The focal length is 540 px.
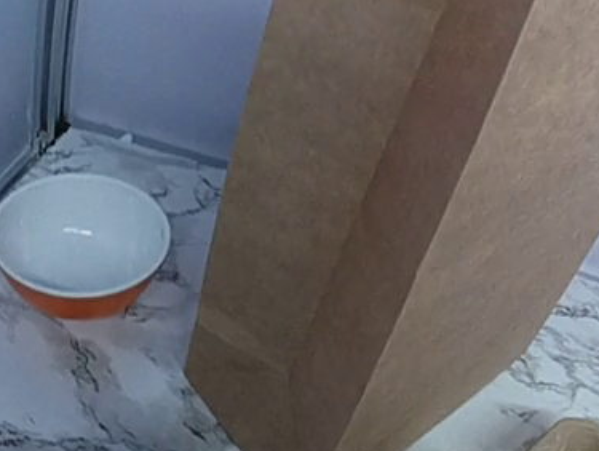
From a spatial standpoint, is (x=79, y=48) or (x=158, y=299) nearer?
(x=158, y=299)

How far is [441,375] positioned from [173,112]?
38.9 centimetres

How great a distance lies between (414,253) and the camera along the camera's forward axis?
16.7 cm

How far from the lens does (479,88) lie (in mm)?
141

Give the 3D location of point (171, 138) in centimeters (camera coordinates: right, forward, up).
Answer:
(-13.5, 55.3, 9.1)

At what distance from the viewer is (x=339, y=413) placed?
0.216 meters

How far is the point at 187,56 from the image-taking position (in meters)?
0.501

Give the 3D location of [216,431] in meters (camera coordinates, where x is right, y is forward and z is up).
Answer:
(-0.050, 0.300, -0.120)

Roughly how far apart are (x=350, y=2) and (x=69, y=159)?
1.199 feet

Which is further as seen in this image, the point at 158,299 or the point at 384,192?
the point at 158,299

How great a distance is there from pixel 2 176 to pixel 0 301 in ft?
0.694

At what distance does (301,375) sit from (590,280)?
438mm

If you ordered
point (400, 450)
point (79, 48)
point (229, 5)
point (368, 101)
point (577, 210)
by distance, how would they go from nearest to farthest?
point (368, 101) → point (577, 210) → point (400, 450) → point (229, 5) → point (79, 48)

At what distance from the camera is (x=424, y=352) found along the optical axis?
0.220 meters

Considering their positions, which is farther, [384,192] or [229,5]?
[229,5]

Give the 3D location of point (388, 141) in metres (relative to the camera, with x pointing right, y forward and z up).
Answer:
(0.034, 0.200, 0.032)

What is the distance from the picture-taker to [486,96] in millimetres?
137

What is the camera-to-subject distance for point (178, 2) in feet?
1.541

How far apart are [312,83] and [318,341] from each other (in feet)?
0.374

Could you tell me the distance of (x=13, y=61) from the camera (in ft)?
1.470

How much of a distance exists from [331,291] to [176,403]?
0.450 feet

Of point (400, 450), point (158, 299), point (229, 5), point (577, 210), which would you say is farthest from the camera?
point (229, 5)

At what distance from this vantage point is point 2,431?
25.7 centimetres
